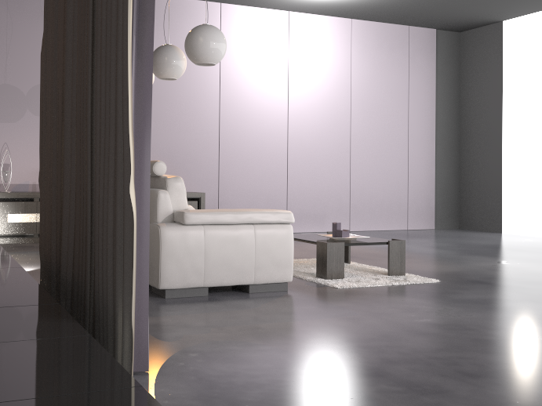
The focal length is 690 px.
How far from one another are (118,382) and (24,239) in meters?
6.39

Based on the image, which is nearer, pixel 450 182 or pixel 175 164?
pixel 175 164

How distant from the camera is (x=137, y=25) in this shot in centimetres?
255

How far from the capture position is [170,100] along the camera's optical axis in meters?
8.59

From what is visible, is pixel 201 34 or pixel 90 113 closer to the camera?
pixel 90 113

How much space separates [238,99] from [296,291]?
4.80 metres

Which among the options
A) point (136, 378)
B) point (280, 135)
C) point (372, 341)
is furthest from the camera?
point (280, 135)

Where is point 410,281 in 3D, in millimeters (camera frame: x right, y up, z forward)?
(997, -561, 5068)

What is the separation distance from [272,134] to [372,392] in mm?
6937

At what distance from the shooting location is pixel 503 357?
3.03m

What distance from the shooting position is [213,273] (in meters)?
4.37

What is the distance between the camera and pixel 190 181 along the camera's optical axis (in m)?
8.75

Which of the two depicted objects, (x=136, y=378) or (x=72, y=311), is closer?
(x=136, y=378)

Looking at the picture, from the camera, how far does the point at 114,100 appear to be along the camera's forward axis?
7.72 feet

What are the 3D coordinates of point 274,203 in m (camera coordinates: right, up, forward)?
(0.05, 0.00, 9.30)

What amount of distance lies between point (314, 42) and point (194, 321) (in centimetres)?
658

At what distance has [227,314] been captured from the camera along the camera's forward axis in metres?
3.82

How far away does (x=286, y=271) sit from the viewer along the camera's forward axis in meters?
4.61

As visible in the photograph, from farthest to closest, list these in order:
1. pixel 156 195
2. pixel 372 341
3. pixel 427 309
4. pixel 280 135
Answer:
pixel 280 135
pixel 156 195
pixel 427 309
pixel 372 341

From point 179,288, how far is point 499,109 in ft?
23.3

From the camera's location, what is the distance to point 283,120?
9315 millimetres

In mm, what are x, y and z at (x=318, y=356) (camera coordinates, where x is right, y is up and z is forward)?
(200, -645, 2984)

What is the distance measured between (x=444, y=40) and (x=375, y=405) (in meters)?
9.03
